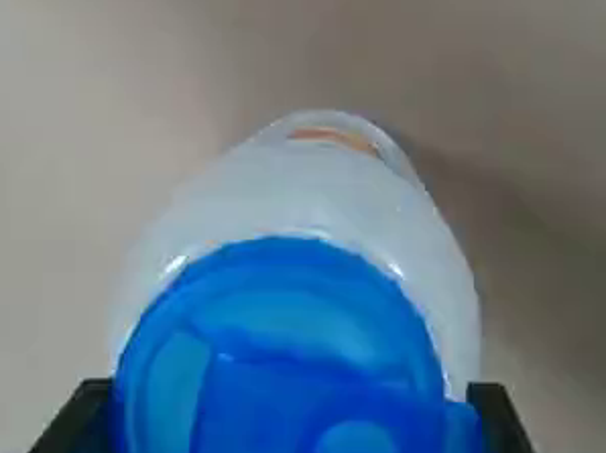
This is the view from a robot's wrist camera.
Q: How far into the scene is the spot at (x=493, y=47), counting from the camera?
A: The camera is 37.3 cm from the spot at (x=493, y=47).
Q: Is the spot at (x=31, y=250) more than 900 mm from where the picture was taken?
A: Nope.
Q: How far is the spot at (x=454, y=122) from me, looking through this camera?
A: That's 38.1 cm.
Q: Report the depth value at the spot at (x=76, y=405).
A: 13.8 cm or so.
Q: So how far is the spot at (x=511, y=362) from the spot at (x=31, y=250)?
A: They're about 24.8 cm apart.
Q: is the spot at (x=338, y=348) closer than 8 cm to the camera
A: Nope.
